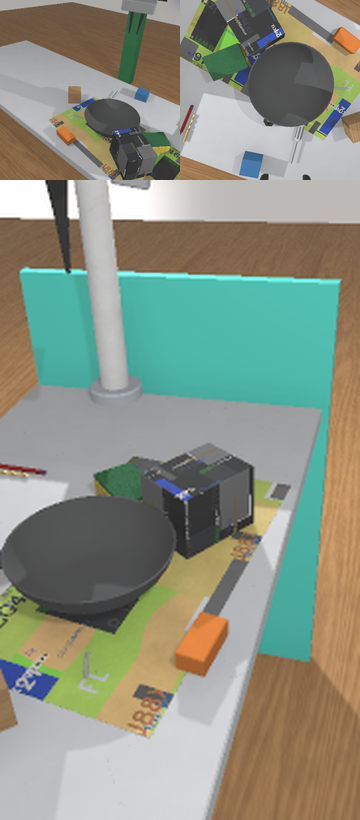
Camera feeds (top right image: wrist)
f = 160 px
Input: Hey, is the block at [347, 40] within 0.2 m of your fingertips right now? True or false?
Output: false
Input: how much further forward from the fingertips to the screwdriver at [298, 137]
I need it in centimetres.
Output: approx. 32.9 cm
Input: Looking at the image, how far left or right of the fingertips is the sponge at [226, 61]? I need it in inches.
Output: 5.4 in to the left
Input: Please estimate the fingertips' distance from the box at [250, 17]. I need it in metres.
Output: approx. 0.291 m
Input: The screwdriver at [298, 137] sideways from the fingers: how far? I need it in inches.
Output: 1.0 in to the right
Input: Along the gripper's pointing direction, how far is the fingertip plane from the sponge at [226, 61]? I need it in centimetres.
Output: approx. 30.1 cm
